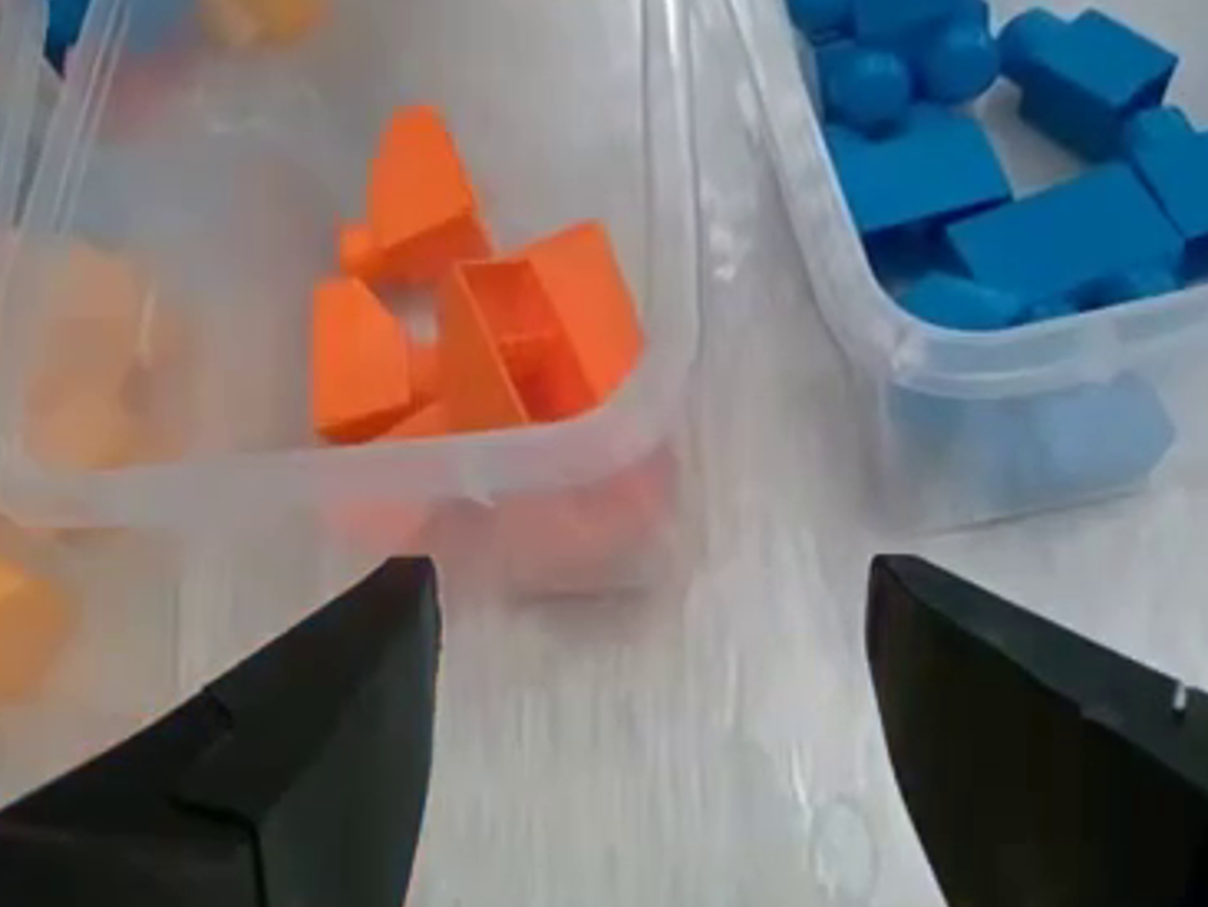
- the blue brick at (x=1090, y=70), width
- I'd put it at 58 millimetres.
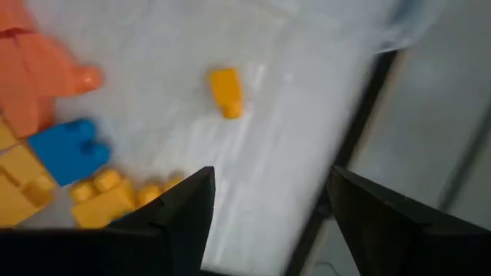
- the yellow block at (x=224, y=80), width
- I'd put it at 31 millimetres.
